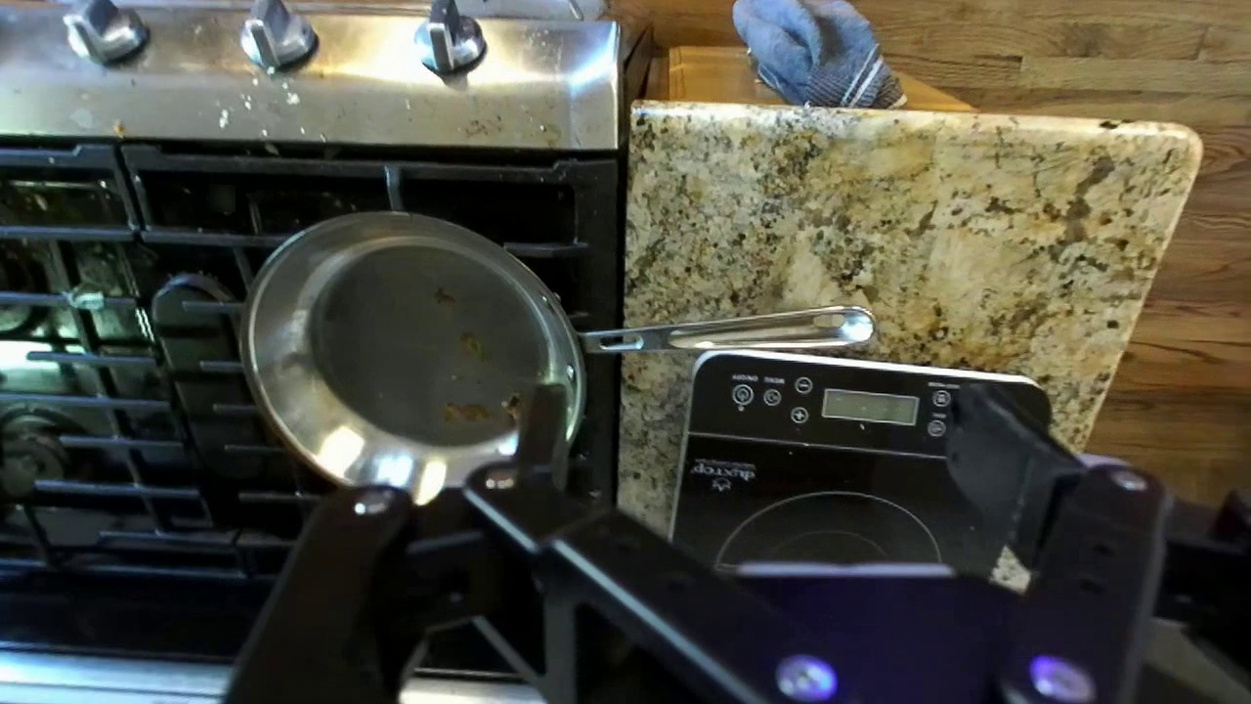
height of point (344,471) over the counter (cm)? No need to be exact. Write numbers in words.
eight centimetres

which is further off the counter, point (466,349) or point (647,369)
point (466,349)

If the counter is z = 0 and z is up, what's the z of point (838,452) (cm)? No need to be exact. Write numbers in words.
six centimetres

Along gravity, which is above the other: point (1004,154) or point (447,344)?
point (447,344)

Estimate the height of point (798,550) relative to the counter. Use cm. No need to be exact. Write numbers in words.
six centimetres

